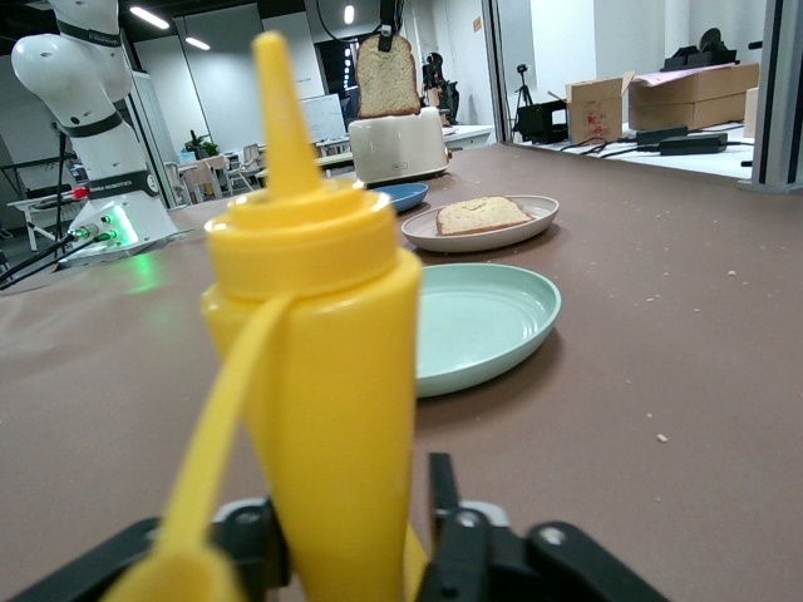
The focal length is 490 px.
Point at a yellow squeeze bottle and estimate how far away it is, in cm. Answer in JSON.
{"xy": [308, 241], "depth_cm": 7.7}
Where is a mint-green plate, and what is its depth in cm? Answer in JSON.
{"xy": [486, 314], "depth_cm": 38.0}
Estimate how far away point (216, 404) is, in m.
0.07
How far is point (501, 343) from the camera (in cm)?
32.9
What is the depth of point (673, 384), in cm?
26.4
